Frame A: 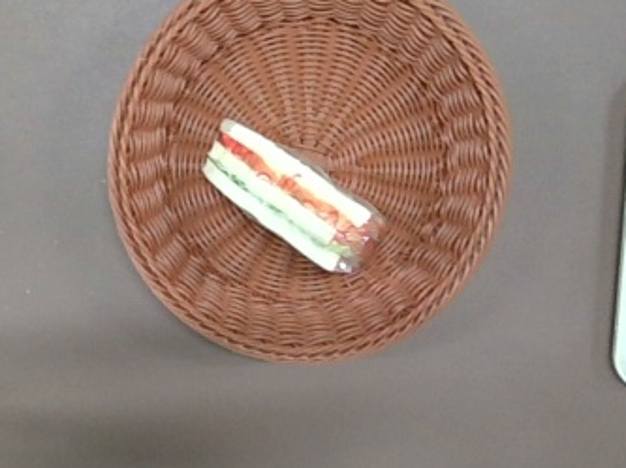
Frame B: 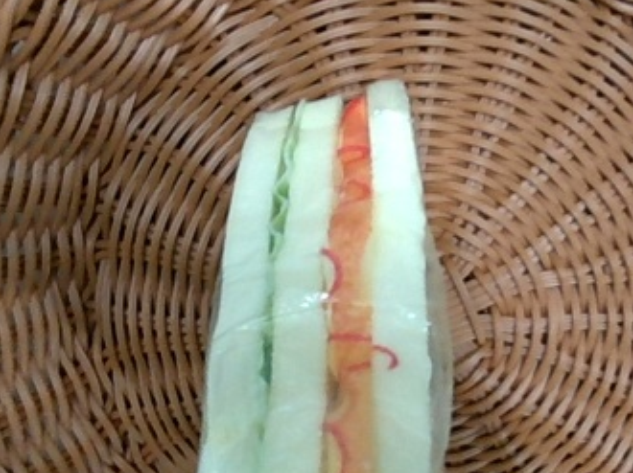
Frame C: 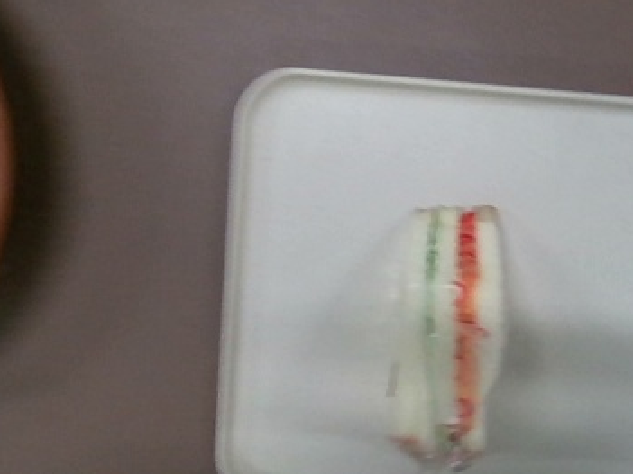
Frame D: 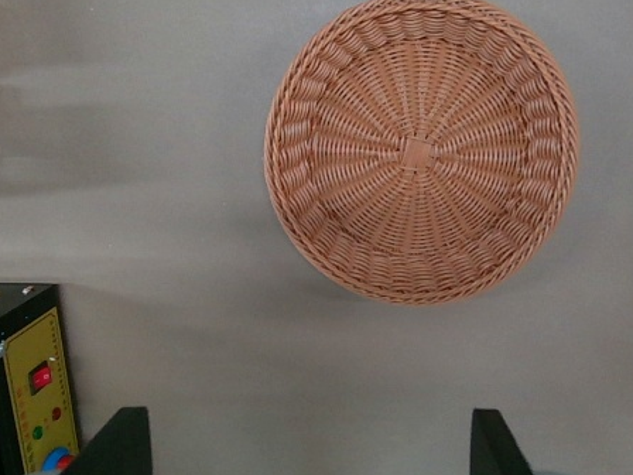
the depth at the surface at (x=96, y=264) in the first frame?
58.7 centimeters
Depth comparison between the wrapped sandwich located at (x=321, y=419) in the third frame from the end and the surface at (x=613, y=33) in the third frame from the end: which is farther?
the surface at (x=613, y=33) in the third frame from the end
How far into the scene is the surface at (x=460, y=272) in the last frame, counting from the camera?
54.9 centimeters
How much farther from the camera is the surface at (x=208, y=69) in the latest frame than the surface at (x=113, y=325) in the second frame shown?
31.5 centimeters
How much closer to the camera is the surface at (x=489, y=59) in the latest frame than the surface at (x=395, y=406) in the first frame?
11.9 centimeters
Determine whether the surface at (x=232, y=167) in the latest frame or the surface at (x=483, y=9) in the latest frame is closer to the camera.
the surface at (x=483, y=9) in the latest frame
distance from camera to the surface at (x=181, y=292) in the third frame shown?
43.5 centimeters
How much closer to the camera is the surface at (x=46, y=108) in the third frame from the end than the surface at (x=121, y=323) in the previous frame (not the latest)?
22.4 centimeters
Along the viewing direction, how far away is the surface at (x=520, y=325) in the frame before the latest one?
40.2 centimeters
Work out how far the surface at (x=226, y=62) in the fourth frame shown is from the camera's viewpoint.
55.8 centimeters
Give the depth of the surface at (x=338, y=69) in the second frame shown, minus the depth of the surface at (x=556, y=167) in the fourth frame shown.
-27.2 centimeters
